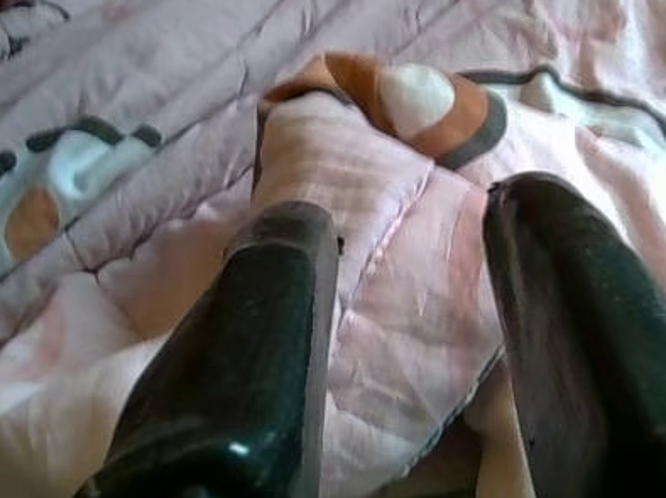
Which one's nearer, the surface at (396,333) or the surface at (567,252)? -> surface at (567,252)
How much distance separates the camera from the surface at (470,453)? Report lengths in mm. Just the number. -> 278
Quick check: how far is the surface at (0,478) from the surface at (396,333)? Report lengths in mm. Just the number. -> 163
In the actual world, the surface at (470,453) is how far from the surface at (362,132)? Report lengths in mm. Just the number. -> 139
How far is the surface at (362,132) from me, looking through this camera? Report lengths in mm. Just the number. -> 271
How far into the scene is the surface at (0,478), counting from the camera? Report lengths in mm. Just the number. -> 267
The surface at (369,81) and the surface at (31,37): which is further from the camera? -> surface at (31,37)
